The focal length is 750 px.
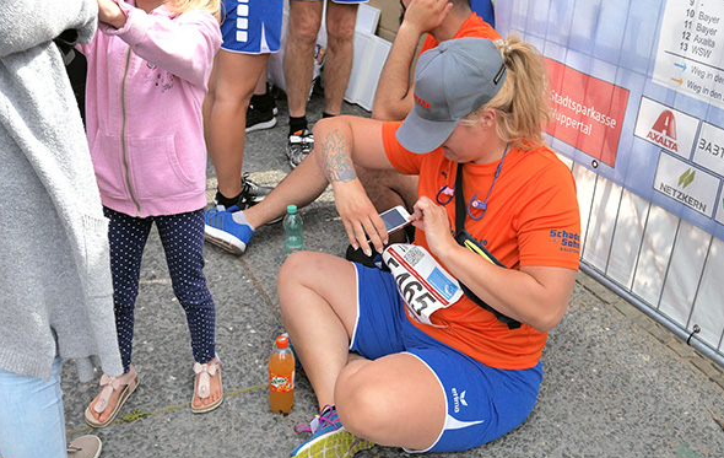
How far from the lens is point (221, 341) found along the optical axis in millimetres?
3056

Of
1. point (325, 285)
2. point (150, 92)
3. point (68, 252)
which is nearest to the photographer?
point (68, 252)

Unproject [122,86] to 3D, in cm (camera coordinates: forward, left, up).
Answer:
(221, 70, 42)

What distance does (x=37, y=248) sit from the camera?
5.35ft

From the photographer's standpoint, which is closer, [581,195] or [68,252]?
[68,252]

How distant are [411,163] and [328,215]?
1421mm

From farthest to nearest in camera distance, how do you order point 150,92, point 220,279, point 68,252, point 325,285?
point 220,279
point 325,285
point 150,92
point 68,252

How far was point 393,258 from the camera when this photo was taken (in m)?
2.53

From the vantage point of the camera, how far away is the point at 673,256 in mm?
3102

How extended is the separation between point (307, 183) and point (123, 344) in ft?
4.69

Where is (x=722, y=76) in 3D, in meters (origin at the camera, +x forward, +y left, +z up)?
(2.71, -1.31, 0.55)

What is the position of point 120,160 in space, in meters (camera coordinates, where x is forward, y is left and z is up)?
(2.30, 0.74, 0.21)

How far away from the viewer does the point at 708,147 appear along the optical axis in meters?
2.80

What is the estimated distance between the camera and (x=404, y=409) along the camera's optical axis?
2.29 m

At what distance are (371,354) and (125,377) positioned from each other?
90 centimetres

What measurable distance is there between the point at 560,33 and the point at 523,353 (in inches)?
65.3

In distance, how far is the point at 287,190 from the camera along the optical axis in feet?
12.4

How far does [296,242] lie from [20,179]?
2.22 metres

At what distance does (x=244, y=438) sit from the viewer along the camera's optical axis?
8.45 feet

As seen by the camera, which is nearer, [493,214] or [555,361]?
[493,214]

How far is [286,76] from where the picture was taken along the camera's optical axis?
15.3 feet

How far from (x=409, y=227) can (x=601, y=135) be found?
3.16 feet
